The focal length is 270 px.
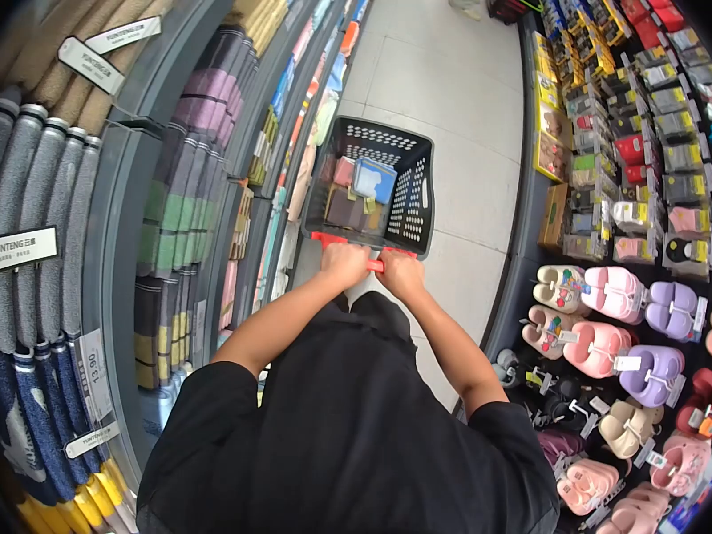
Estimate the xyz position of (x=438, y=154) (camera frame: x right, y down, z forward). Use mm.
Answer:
(510, -698, 1546)

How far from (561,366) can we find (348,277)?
142.2 cm

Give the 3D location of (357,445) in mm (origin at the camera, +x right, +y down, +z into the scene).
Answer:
(2, 163, 213)

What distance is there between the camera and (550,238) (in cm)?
140.3

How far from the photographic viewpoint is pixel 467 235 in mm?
1593

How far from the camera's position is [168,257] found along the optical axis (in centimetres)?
28.9

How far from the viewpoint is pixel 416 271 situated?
0.537m

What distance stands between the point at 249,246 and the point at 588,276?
133.1 cm

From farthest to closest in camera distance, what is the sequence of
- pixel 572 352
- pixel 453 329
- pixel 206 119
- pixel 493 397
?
pixel 572 352
pixel 453 329
pixel 493 397
pixel 206 119

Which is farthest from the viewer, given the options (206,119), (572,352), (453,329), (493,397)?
(572,352)

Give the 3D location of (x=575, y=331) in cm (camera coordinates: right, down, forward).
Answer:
(102.2, 29.0, 94.2)

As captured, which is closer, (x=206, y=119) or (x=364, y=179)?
(x=206, y=119)

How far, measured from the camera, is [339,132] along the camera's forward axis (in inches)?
39.46

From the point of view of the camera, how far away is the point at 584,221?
117.3cm

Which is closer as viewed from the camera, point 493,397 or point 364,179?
point 493,397

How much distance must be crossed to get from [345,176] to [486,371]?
44.45 inches

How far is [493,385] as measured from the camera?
38.9 cm

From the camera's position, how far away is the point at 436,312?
0.489 m

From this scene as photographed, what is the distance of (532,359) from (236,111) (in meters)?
1.766

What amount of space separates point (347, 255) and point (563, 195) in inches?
63.91

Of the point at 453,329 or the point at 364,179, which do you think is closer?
the point at 453,329

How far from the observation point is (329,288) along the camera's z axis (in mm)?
506

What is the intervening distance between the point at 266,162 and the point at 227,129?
28.6 cm
